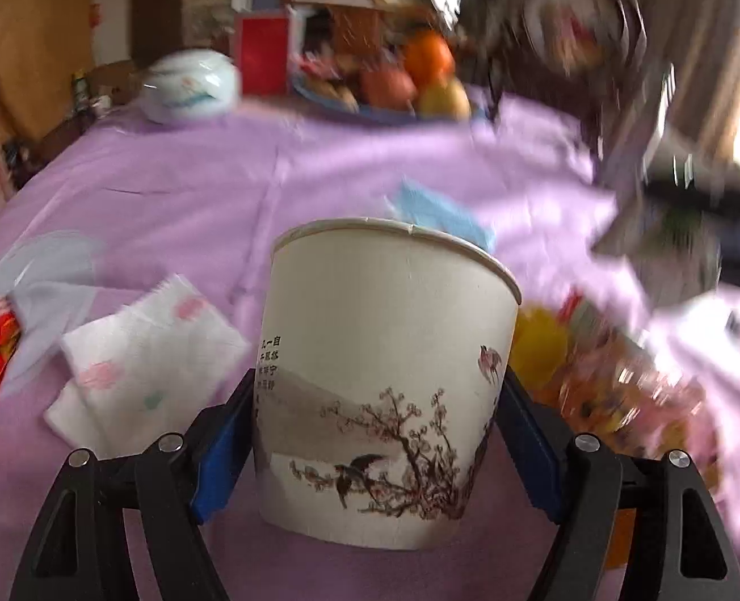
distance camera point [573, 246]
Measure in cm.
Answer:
It's about 28 cm away.
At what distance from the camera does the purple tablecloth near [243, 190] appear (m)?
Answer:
Somewhere near 0.27 m.
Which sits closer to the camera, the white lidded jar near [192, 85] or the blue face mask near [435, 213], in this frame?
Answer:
The blue face mask is closest.
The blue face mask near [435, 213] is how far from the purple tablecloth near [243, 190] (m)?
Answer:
Roughly 0.16 m in a straight line.
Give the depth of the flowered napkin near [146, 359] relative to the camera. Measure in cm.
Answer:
Roughly 15 cm.
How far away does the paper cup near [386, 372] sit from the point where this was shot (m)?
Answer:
The camera is 0.08 m from the paper cup near [386, 372].
